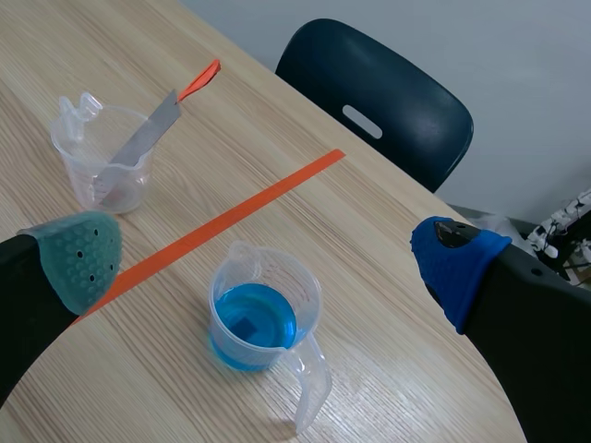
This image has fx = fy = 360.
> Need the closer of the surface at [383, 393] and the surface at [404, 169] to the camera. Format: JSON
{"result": "surface at [383, 393]"}
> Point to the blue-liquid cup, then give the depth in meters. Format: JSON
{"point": [254, 323], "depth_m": 0.344}
